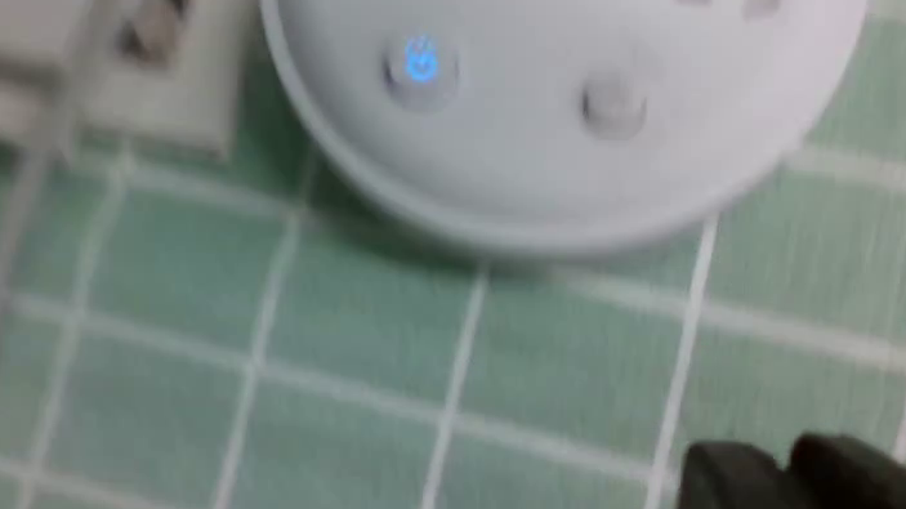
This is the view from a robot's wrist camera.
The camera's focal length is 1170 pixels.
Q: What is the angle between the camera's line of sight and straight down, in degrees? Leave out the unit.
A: 9
